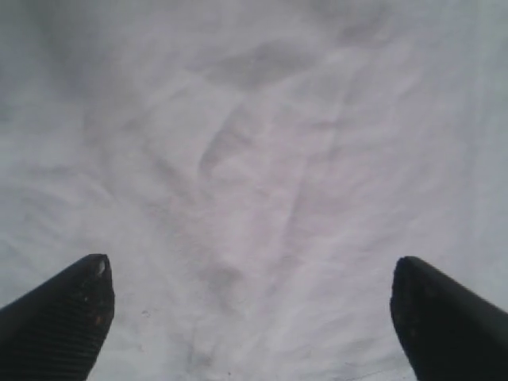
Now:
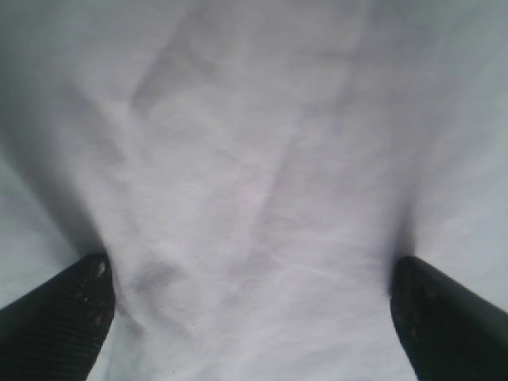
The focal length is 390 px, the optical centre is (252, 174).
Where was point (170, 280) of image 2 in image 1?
[229, 280]
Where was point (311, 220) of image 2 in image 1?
[321, 229]
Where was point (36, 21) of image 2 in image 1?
[139, 123]
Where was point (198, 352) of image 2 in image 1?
[252, 329]
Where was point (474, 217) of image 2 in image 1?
[429, 217]
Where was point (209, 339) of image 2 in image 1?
[259, 319]
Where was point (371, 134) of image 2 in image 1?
[354, 170]
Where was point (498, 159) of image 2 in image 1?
[438, 177]
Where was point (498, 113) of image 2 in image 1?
[434, 149]
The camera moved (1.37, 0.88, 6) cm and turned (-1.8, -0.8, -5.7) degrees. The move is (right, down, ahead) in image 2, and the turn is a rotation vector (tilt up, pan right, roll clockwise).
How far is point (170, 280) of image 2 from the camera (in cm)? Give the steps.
Same point in image 1: (229, 280)
Lens distortion: small
With the camera's turn undone = (229, 280) rotated by (1.8, 0.8, 5.7) degrees = (225, 264)
Shift in x = 225 − 170 = 55 px
Pixels from centre = 225 − 252 = -27 px
Depth = (focal length × move right − pixels from centre × move ahead) / shift = (390 × 1.37 − (-27) × 6) / 55 = (534.3 − (-162)) / 55 = 696.3 / 55 = 12.7 cm
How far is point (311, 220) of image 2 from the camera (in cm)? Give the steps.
Same point in image 1: (321, 229)
Lens distortion: small
With the camera's turn undone = (321, 229) rotated by (1.8, 0.8, 5.7) degrees = (321, 224)
Shift in x = 321 − 311 = 10 px
Pixels from centre = 321 − 252 = 69 px
Depth = (focal length × move right − pixels from centre × move ahead) / shift = (390 × 1.37 − 69 × 6) / 10 = (534.3 − 414) / 10 = 120.3 / 10 = 12.0 cm
